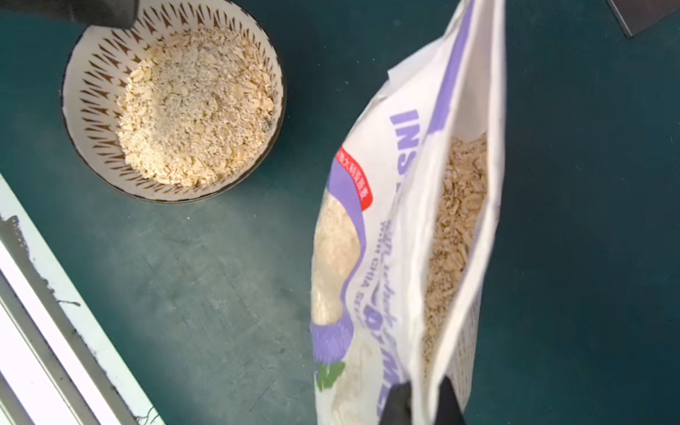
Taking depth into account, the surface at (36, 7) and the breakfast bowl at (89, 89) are 0.09 m apart.
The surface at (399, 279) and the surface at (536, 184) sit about 0.24 m from each other.
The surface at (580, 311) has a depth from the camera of 0.27 m.
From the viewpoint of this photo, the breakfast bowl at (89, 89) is 0.23 m away.
